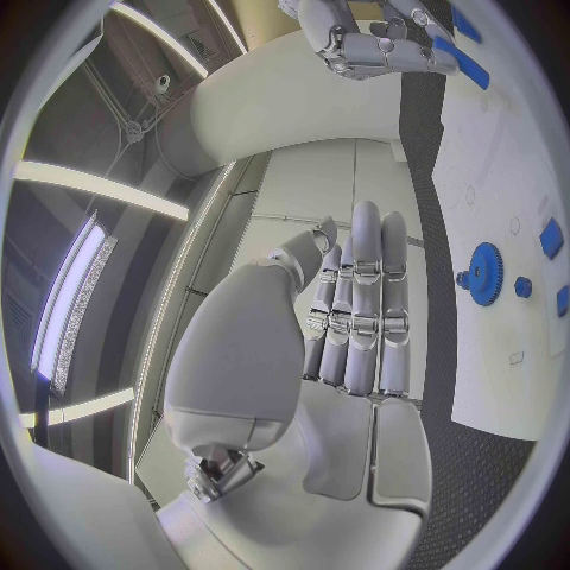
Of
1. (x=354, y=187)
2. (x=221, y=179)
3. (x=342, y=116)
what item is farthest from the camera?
(x=221, y=179)

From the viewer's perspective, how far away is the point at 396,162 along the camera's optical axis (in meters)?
1.095

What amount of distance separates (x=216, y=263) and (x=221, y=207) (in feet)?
2.039

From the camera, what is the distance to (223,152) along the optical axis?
47.96 inches

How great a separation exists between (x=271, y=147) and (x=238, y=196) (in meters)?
0.759

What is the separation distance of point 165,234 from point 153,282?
1.293 ft

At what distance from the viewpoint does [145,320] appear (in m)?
1.065

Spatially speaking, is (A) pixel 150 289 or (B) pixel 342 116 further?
(A) pixel 150 289

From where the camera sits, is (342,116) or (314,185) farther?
(314,185)

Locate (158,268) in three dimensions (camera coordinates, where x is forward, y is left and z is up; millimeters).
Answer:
(1186, 1166, 126)

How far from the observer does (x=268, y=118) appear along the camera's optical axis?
95.9cm

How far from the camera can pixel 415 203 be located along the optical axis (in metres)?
0.960

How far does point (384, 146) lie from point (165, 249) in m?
2.201

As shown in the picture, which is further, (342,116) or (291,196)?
(291,196)

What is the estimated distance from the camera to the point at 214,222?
173.4cm

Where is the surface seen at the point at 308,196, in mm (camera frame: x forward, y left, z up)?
(1209, -164, 573)

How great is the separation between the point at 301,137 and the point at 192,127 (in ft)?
3.011

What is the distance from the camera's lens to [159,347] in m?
1.239

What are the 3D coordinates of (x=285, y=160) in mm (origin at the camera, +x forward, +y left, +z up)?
(1385, 19, 969)

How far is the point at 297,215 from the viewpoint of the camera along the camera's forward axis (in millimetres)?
1188

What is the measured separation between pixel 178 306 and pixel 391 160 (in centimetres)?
234.6

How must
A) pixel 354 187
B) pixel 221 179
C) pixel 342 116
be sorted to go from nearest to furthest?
pixel 342 116
pixel 354 187
pixel 221 179

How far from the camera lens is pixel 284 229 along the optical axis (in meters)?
1.184
